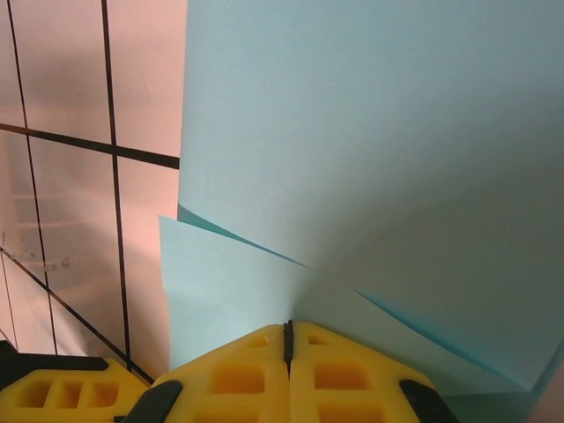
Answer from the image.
[request] Distance between the point at <137, 165> and the point at <92, 120> please
A) 3.7 cm B) 1.9 cm C) 7.1 cm
[reply] A
[request] I'm trying to figure out if the point at <46, 130> or the point at <92, 120> is closer to the camera. Which?
A) the point at <46, 130> B) the point at <92, 120>
[reply] B
[request] What's the range from the camera to the point at <137, 165>?
A) 13.0 cm B) 19.4 cm
[reply] A
